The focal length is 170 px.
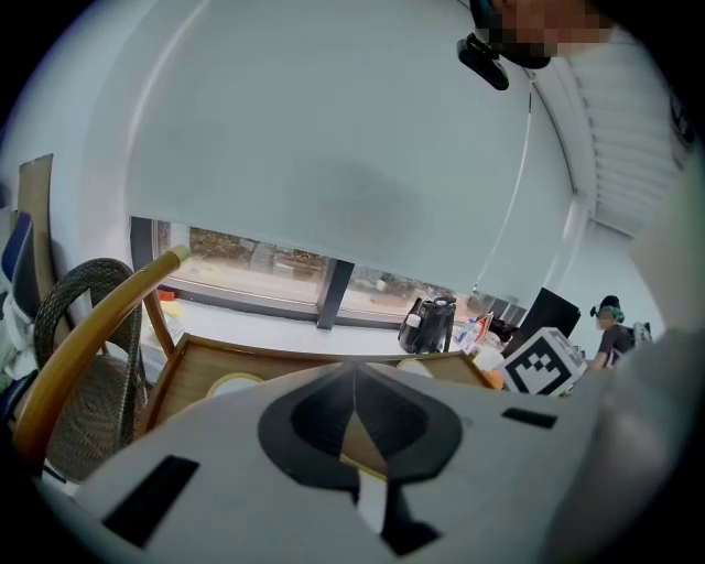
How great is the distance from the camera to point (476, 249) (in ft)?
2.539

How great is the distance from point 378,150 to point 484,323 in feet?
4.579

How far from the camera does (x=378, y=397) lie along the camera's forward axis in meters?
0.085

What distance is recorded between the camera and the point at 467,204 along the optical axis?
2.104 feet

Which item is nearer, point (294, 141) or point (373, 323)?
point (294, 141)

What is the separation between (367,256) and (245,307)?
59.5cm

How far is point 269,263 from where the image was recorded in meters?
0.786

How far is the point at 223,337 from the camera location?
0.530 m

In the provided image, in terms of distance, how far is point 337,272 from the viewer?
0.666m

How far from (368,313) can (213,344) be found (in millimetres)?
817

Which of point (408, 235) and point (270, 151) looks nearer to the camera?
point (270, 151)

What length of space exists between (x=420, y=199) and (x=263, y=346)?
0.829 metres

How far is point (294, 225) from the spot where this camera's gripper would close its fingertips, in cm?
50.2

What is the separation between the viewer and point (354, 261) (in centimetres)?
61.9

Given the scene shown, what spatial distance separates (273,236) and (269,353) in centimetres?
39.4

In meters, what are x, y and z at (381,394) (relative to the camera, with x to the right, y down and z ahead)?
(0.017, 0.063, 0.082)

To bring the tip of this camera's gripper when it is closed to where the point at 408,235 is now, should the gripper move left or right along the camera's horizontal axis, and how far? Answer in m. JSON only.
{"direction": "right", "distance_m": 0.214}

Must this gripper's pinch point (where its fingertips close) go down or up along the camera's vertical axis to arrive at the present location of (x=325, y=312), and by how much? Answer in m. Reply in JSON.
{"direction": "down", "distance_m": 0.082}

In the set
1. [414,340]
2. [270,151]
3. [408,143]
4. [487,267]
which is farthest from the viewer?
[487,267]

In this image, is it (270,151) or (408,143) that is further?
(408,143)

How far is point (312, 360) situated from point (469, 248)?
89.5 centimetres

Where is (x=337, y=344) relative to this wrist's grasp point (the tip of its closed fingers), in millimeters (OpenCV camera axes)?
(-74, 230, 623)

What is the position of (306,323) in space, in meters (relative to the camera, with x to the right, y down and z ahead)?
(-0.218, 0.198, 0.775)

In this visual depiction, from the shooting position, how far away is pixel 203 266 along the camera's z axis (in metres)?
0.692

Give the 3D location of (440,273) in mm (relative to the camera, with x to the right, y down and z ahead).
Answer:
(434, -43, 766)

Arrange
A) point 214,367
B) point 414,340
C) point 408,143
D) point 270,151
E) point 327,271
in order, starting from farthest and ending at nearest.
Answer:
point 414,340, point 327,271, point 408,143, point 270,151, point 214,367

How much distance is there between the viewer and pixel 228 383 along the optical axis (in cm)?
16.7
